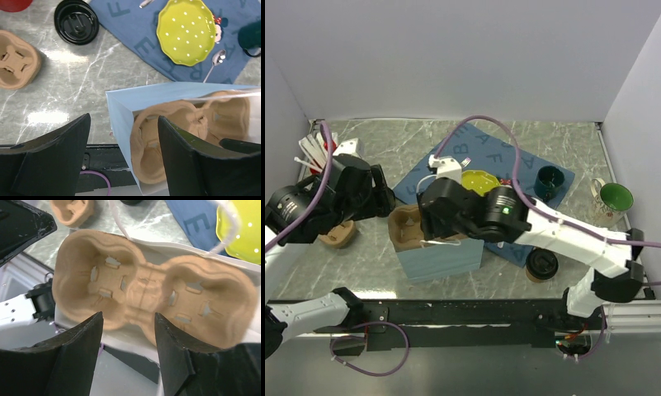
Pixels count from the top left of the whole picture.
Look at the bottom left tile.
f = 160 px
1. Before grasping the two-cup carrier at 151,286, should you move the gripper right? True or false?
true
2. would 7 cm of forward travel leave the gripper short of the two-cup carrier at 151,286
True or false?
false
